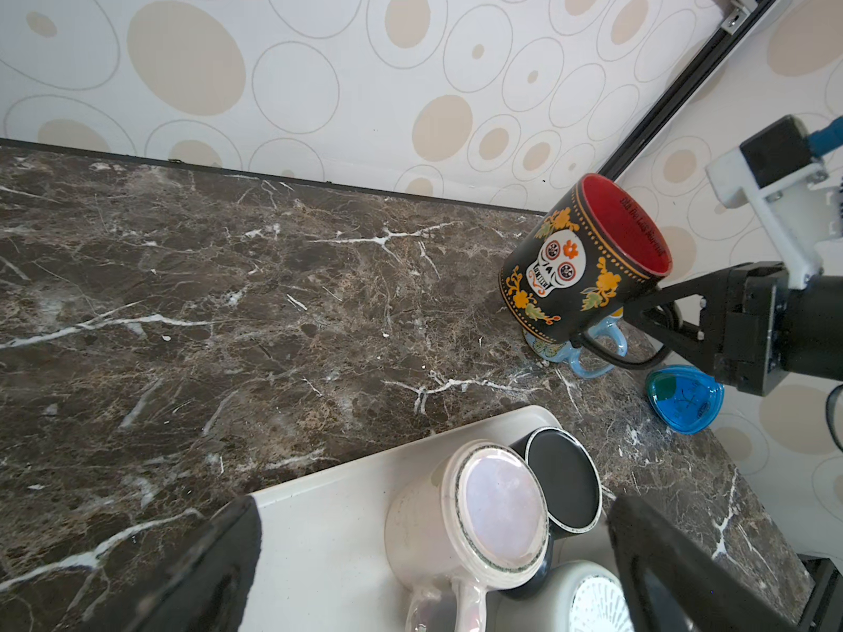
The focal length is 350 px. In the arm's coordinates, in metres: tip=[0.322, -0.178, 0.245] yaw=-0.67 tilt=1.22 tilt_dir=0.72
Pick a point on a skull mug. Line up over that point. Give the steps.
Skull mug: at (577, 267)
Spot straight below the gripper: (298, 600)
Gap right in the picture ≈ 0.139 m
Gap up in the picture ≈ 0.185 m
Picture right, in the arm's axes = (cos(yaw), sin(yaw)) = (cos(-0.67), sin(-0.67)) = (0.784, -0.621)
Picture up, in the arm's axes = (-sin(yaw), cos(yaw)) = (0.621, 0.784)
Move = gap right × picture right + gap up × picture up = 0.139 × (0.784, -0.621) + 0.185 × (0.621, 0.784) = (0.224, 0.059) m
New position = tip + move = (0.322, -0.178) + (0.224, 0.059) = (0.546, -0.119) m
Distance to move = √(0.224² + 0.059²) = 0.232 m
Lined up already (within 0.02 m)? 0.232 ≥ 0.02, so no
